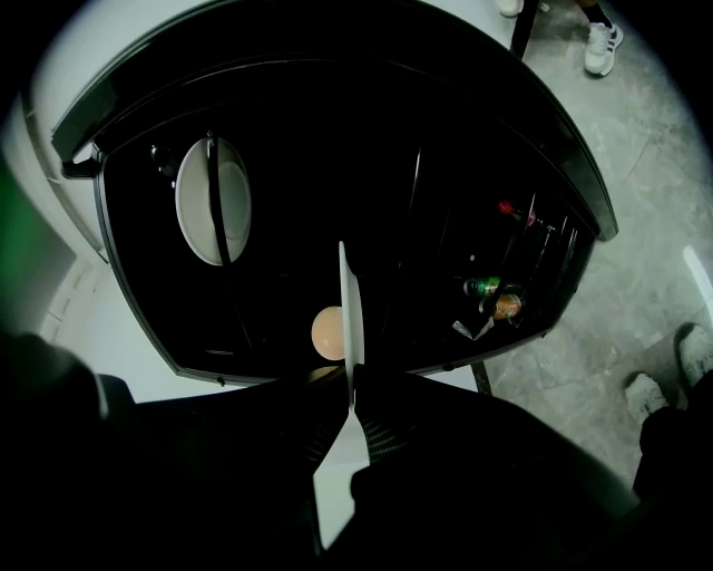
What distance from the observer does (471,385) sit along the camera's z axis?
0.619 metres

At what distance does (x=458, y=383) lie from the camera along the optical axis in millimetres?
628

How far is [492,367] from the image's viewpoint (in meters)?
0.635

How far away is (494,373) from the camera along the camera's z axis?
2.031 ft

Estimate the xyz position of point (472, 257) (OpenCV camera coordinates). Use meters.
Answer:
(0.402, -0.092, 0.506)

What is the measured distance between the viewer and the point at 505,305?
0.325 metres

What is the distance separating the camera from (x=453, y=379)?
641mm

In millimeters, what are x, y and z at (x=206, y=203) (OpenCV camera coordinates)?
(-141, -76, 118)

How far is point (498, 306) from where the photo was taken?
1.065 ft

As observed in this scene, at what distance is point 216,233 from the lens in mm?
141

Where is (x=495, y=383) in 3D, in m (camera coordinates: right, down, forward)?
(0.666, 0.474, 0.597)

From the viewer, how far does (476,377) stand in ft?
2.128
